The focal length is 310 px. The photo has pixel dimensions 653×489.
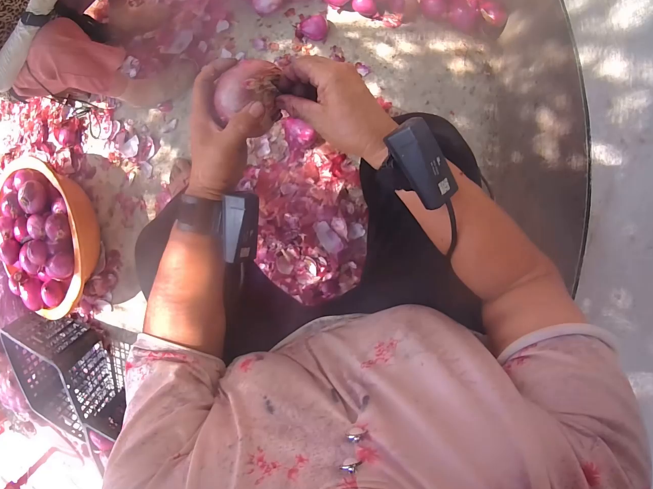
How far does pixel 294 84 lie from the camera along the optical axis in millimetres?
287

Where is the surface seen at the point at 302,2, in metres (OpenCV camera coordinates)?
(-0.051, -0.669, 0.670)

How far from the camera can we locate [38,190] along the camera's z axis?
574 millimetres

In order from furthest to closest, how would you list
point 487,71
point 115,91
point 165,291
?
point 487,71, point 115,91, point 165,291

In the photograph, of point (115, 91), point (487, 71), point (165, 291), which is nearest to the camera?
point (165, 291)

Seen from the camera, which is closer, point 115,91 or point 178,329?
point 178,329

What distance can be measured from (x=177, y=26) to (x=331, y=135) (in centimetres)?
78.4

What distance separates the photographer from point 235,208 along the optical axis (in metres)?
0.278

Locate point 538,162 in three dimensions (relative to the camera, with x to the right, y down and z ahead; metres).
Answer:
(0.515, -0.180, 0.604)

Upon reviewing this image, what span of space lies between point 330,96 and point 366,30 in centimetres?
64.3

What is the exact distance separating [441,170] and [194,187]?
23.0 cm

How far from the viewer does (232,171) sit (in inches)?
11.33

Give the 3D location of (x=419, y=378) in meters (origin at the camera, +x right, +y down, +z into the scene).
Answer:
(0.073, 0.104, 0.218)

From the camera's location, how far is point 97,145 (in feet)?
2.441

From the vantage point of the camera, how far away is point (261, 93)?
267 mm

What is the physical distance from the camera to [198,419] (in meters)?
0.225

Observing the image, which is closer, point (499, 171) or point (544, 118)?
point (544, 118)

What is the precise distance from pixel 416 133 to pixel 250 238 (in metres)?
0.179

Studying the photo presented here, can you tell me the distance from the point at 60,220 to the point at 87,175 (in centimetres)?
27.2

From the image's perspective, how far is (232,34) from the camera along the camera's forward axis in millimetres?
684

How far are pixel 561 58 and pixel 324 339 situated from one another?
742mm

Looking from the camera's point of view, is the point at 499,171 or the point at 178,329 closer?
the point at 178,329

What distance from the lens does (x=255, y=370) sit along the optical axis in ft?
0.915
